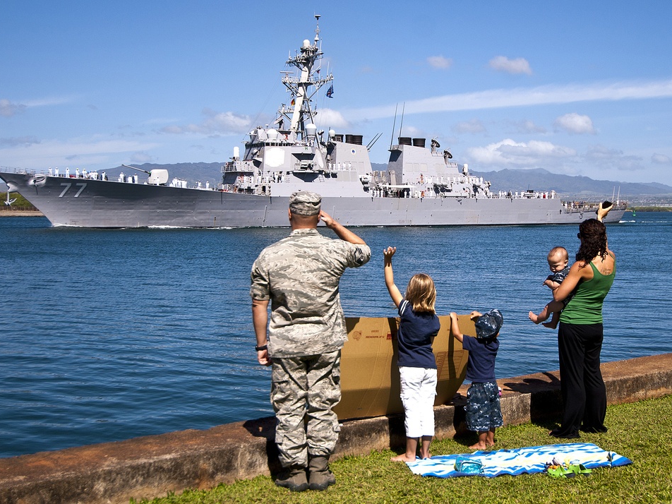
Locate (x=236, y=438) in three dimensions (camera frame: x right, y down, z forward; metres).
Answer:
(-0.57, 1.08, 3.65)

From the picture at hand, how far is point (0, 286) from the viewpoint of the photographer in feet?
71.5

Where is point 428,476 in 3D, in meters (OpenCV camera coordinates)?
(0.52, 1.27, 3.60)

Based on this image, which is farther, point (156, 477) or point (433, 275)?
point (433, 275)

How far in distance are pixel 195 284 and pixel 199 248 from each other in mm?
14266

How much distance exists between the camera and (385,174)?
60320 millimetres

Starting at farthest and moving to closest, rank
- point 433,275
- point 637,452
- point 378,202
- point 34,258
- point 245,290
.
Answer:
point 378,202
point 34,258
point 433,275
point 245,290
point 637,452

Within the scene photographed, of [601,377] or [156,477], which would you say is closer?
[156,477]

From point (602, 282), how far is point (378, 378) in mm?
1703

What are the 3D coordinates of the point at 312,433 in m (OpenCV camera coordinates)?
(-0.13, 0.99, 3.46)

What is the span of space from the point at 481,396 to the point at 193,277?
20815mm

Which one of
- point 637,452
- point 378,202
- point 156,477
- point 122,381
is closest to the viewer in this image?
point 156,477

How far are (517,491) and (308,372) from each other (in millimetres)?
1287

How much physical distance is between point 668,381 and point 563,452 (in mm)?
1923

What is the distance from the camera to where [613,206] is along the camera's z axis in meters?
4.99

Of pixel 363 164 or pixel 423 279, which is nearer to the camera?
pixel 423 279

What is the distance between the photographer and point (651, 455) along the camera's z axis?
3.83 m

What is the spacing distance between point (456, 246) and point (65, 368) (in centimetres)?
3274

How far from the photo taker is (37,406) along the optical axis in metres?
8.60

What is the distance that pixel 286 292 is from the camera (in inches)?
132

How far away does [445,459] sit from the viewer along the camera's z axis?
3849 mm

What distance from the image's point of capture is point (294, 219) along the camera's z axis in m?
3.52

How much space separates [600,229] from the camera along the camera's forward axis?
4358 millimetres
